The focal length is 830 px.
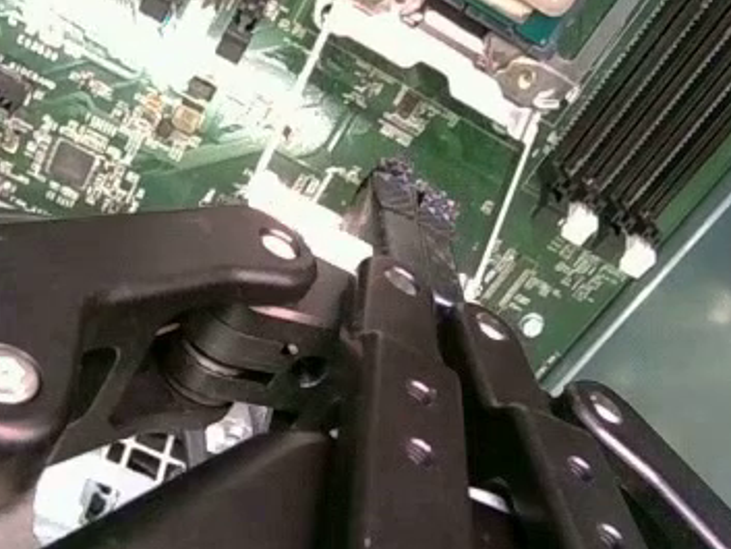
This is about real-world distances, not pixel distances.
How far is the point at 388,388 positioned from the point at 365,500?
2.0cm

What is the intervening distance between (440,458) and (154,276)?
0.125ft

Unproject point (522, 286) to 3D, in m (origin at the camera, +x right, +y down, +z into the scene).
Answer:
(0.048, 0.004, 0.256)

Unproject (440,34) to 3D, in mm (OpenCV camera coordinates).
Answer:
(19, -61, 209)

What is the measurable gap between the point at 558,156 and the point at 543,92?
0.019 meters

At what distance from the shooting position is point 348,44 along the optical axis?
0.218 meters

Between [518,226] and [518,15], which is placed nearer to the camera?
[518,15]

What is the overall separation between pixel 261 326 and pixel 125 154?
142 mm

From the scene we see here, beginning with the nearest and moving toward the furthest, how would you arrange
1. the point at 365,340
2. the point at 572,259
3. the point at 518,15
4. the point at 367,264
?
the point at 365,340, the point at 367,264, the point at 518,15, the point at 572,259

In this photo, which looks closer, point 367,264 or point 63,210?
point 367,264

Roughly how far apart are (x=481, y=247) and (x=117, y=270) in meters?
0.171

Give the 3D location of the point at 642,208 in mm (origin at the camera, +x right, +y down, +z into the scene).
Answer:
(78, -19, 236)

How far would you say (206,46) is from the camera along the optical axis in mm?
217

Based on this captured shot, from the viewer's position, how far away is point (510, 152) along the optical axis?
0.234 meters

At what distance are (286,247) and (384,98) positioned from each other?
0.390 ft

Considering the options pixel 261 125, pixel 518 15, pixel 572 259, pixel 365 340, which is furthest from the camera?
pixel 572 259

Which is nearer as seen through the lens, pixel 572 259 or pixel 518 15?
pixel 518 15

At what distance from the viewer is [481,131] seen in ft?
0.756

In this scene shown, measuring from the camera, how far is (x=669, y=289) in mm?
241

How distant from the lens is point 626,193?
23.5 centimetres

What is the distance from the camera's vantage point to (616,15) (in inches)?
8.38

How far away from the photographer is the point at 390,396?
3.55 inches

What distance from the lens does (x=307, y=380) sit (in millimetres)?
116
